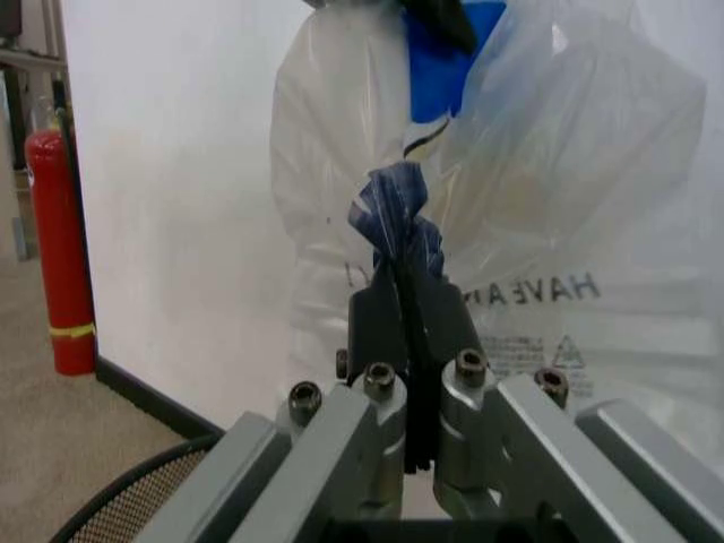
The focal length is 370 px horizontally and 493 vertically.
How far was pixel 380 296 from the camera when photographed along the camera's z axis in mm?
122

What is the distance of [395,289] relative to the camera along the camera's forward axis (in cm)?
12.5
